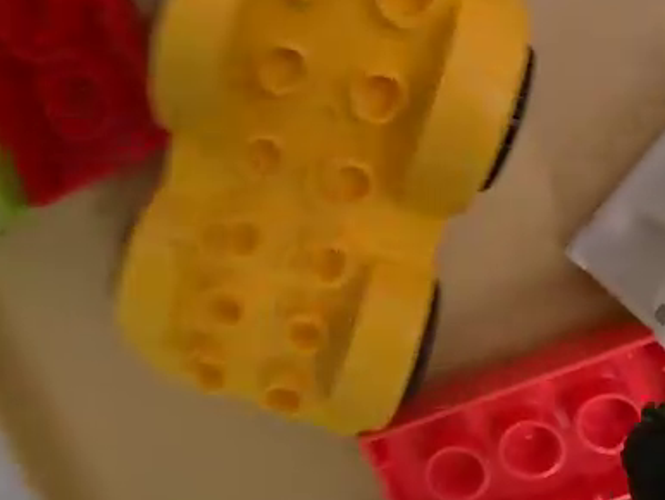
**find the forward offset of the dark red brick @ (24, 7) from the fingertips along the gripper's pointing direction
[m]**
0.061 meters

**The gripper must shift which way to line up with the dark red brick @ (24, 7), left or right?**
left

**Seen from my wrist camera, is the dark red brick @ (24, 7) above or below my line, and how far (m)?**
up: 0.048 meters

